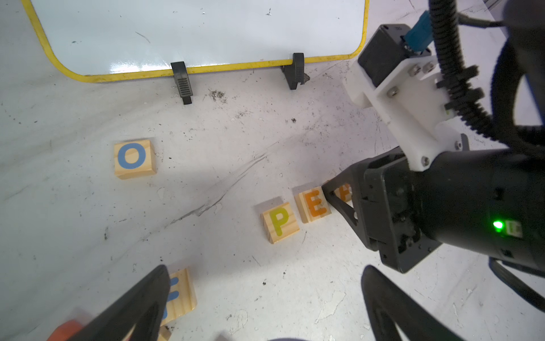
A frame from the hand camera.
hey which is further back, the spot at pixel (461, 164) or the spot at pixel (187, 131)

the spot at pixel (187, 131)

Need depth of the spot at pixel (171, 214) from the camera.

about 0.182 m

Please determine whether the spot at pixel (473, 309) is closer to the camera than the spot at pixel (324, 330). Yes or no?

no

How much distance separates the camera from the spot at pixel (121, 118)?

about 0.199 m

I want to know how far the spot at pixel (137, 118) is from the camera.

about 0.203 m

